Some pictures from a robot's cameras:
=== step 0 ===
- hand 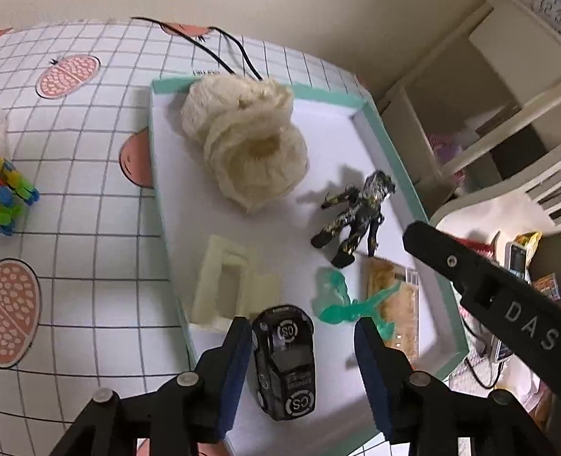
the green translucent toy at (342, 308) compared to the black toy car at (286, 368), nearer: black toy car
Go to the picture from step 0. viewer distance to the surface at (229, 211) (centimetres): 20.2
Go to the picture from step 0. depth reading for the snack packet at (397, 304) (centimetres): 20.0
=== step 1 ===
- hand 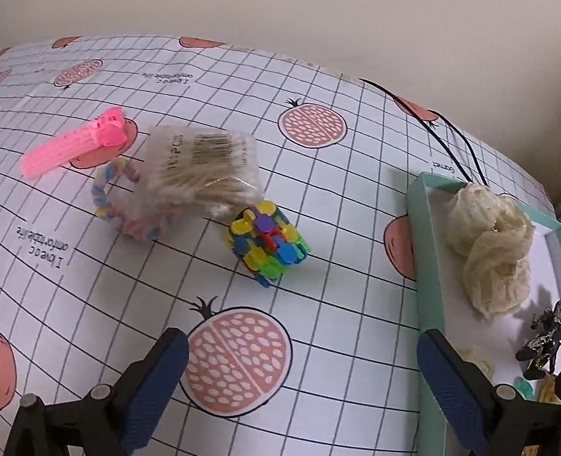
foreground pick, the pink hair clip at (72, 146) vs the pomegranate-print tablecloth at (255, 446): pomegranate-print tablecloth
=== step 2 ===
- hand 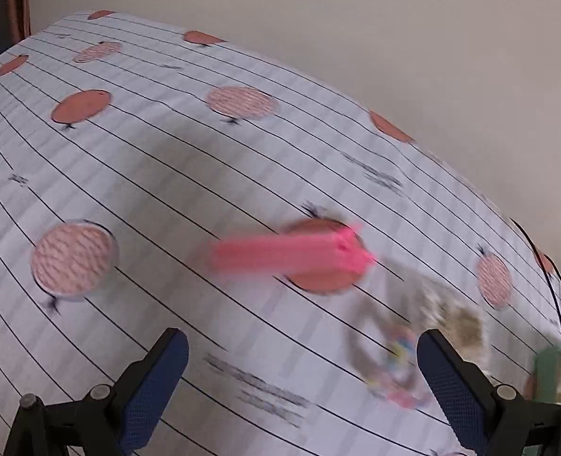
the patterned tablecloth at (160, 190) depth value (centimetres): 20.2
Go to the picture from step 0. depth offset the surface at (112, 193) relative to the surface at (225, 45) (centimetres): -11.6
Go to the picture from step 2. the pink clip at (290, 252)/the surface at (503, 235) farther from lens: surface at (503, 235)
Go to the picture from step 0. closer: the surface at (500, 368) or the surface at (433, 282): surface at (433, 282)
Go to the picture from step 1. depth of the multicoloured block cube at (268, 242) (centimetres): 15.4
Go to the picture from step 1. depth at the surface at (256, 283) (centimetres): 17.7
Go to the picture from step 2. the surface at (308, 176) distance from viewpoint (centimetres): 24.1
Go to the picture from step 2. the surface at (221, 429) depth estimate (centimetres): 13.1
